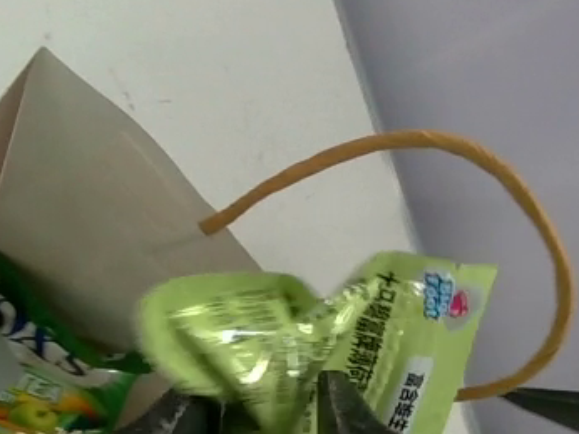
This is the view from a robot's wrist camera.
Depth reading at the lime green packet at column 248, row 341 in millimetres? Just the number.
137
